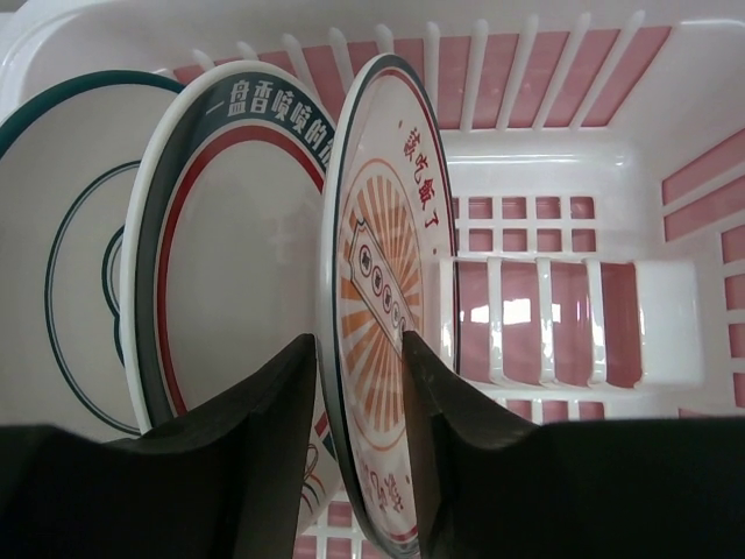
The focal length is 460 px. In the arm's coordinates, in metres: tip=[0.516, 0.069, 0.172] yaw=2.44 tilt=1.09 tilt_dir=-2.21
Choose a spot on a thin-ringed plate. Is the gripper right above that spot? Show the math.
Thin-ringed plate: pixel (73, 144)
Where the gripper would land: (358, 342)
Error right in the image ≈ -0.091 m
Error up in the image ≈ 0.064 m
Image right, in the arm's axes = (cos(yaw), sin(yaw)) = (cos(2.44), sin(2.44)) = (-0.764, 0.645)
Image up, in the arm's axes = (-sin(yaw), cos(yaw)) = (-0.645, -0.764)
Move = error right × image right + error up × image up = -0.091 × (-0.764, 0.645) + 0.064 × (-0.645, -0.764) = (0.028, -0.108) m
New position = tip + move = (0.516, 0.069) + (0.028, -0.108) = (0.544, -0.039) m
Length of the move = √(0.028² + (-0.108)²) = 0.112 m
Lined up (within 0.02 m)? 0.112 ≥ 0.02, so no
